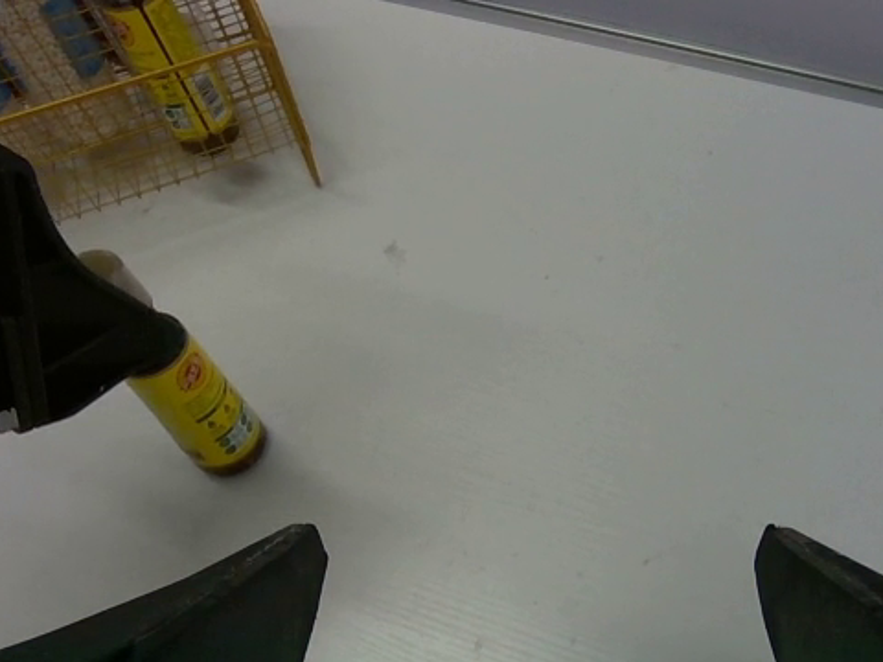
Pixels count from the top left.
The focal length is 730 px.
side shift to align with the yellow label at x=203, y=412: Left: 0.170 m
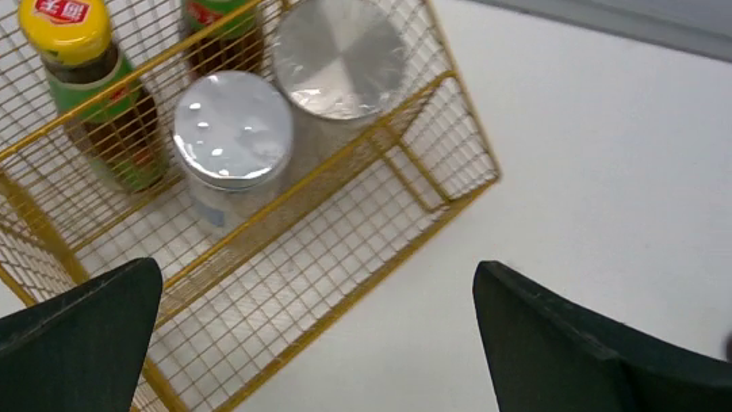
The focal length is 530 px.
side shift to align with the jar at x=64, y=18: Left: 0.098 m
